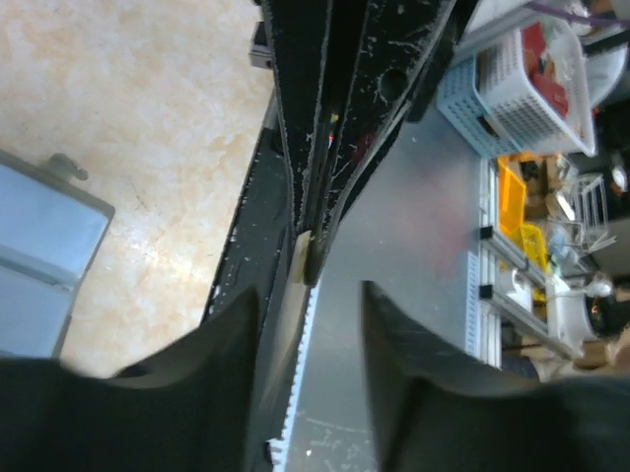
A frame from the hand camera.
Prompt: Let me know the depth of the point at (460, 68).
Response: 810 millimetres from the camera.

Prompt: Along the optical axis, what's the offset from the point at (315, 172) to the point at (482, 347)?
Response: 601 millimetres, approximately.

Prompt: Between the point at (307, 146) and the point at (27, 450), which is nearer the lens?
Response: The point at (27, 450) is closest.

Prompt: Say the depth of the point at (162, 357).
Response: The camera is 84 millimetres from the point at (162, 357).

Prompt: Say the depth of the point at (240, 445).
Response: The depth is 97 millimetres.

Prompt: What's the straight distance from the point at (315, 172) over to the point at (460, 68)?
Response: Roughly 786 millimetres.

